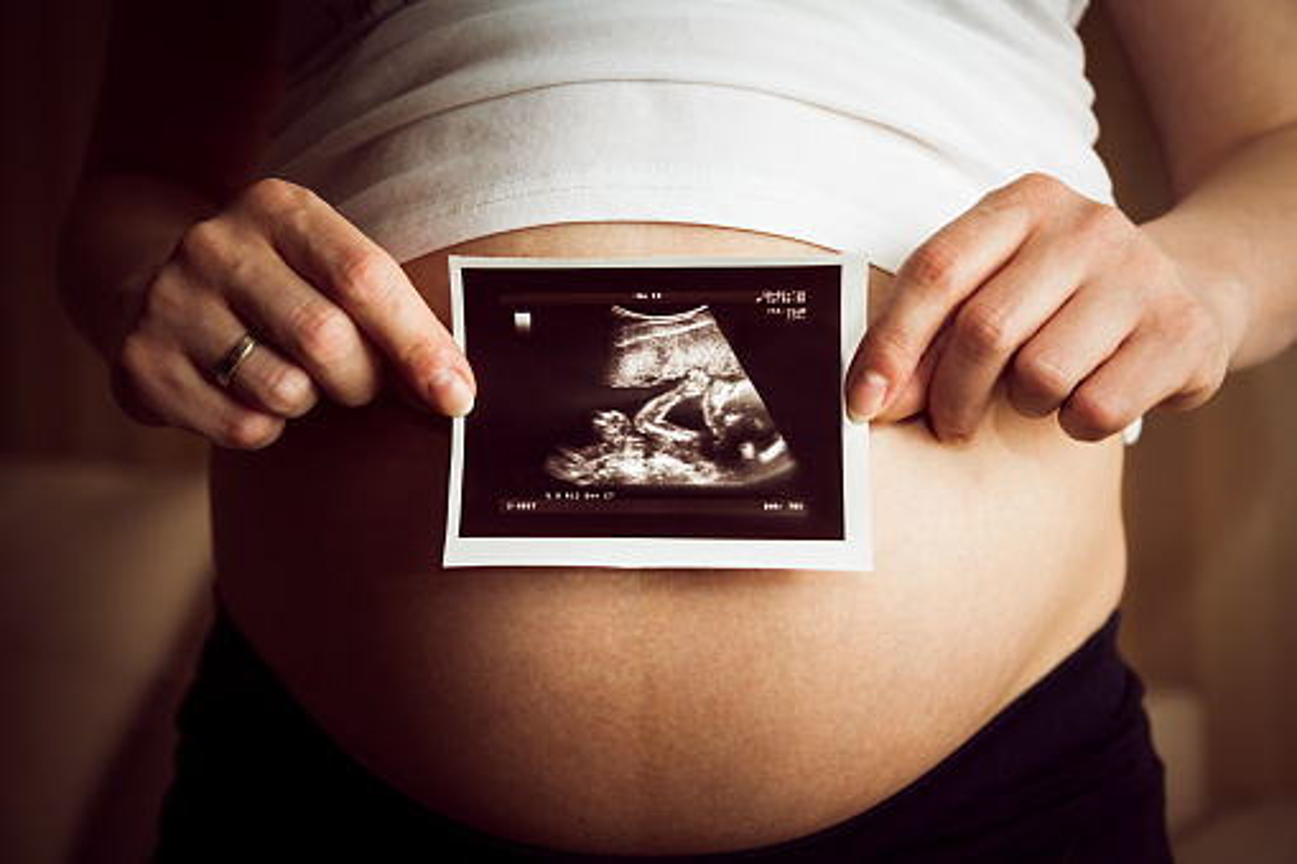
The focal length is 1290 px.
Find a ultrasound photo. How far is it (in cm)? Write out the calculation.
Position in the image: (661, 414)
Opposite edges: (457, 424), (865, 434)
Span in the image = sqrt((865 - 457)**2 + (434 - 424)**2) = 408 px
Real span ~ 10.3 cm
Depth = focal length * real span / span in the image = 1290 * 10.3 / 408 = 32.6 cm
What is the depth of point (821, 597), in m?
0.326
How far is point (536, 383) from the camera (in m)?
0.330
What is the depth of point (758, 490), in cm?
32.3
